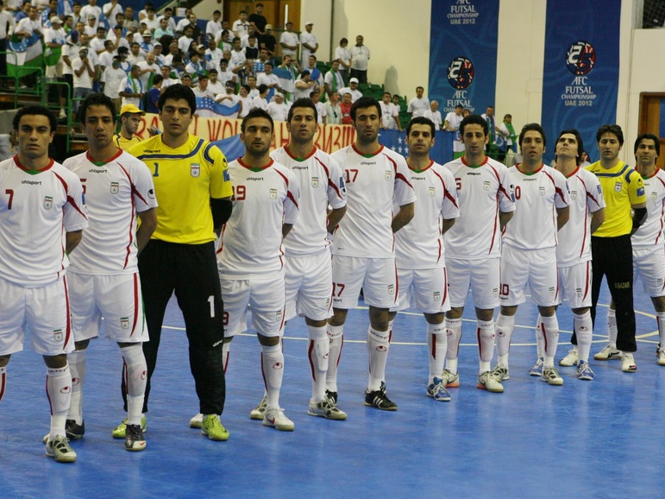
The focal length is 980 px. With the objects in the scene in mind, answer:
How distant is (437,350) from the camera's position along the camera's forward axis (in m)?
9.25

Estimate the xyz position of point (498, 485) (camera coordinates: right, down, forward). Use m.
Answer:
(1.12, 1.60, 6.62)

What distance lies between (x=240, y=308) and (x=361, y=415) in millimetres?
1575

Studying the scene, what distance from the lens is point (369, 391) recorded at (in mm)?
8871

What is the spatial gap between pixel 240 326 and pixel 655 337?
24.3ft

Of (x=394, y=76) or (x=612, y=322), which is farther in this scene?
(x=394, y=76)

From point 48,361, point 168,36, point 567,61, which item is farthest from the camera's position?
point 567,61

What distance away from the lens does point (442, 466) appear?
704 cm

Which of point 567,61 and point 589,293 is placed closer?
point 589,293

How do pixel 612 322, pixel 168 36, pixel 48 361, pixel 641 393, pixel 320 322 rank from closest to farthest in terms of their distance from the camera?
pixel 48 361 < pixel 320 322 < pixel 641 393 < pixel 612 322 < pixel 168 36

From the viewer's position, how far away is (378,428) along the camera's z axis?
8.07 meters

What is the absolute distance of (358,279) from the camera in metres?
8.61

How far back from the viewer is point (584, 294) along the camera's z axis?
1038 cm

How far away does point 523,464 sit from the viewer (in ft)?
23.5

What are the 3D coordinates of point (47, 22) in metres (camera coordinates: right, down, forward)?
(-7.47, -5.92, 25.54)

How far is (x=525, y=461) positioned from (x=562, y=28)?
30.5 metres

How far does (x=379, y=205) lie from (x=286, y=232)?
1.03 m

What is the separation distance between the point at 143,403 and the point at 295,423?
131 centimetres

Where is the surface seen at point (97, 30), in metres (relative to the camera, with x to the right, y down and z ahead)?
(-6.32, -5.89, 26.30)

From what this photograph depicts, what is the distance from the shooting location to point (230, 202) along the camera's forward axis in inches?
295

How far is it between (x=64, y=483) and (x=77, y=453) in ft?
2.29

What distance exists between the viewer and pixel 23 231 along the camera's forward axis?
6.54 metres

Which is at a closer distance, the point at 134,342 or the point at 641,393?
the point at 134,342
